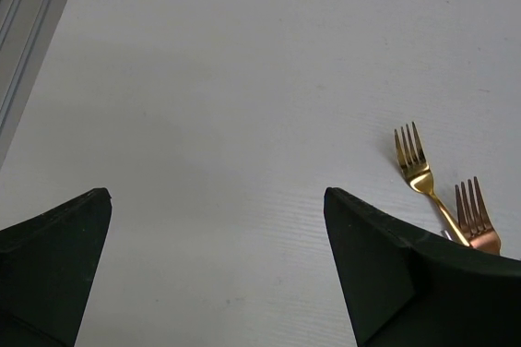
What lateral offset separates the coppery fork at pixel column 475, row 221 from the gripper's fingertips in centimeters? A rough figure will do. right by 20 cm
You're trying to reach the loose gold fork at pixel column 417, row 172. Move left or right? right
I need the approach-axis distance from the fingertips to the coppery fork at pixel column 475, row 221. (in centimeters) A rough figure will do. around 5 cm
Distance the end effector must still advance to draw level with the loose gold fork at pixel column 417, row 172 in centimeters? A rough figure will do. around 9 cm
